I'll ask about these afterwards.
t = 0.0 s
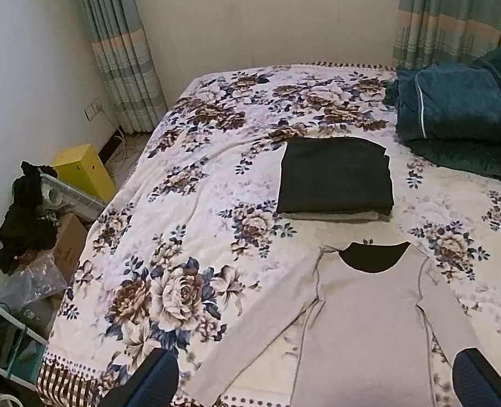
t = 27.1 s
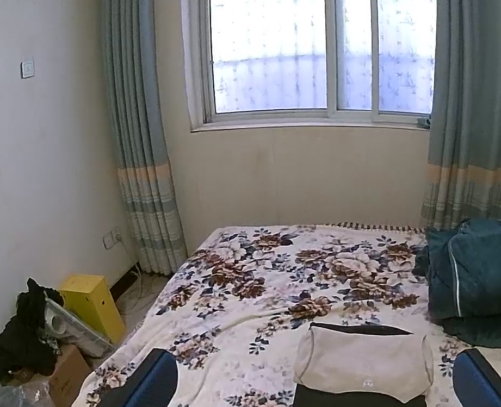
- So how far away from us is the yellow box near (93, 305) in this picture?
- 162.2 cm.
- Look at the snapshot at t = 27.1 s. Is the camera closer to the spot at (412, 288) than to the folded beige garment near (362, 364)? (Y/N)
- N.
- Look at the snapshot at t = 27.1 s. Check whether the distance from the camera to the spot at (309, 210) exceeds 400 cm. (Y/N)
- N.
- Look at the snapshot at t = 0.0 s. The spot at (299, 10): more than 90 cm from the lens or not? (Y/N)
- Y.
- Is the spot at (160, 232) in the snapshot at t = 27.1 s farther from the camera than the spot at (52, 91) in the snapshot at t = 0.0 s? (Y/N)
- Y.
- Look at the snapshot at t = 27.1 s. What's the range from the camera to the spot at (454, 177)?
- 146.2 cm.
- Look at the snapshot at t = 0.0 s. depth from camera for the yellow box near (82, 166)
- 174.7 cm.
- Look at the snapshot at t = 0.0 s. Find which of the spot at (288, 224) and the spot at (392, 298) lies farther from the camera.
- The spot at (288, 224).
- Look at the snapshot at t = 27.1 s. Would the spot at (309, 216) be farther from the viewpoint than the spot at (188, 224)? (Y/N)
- N.
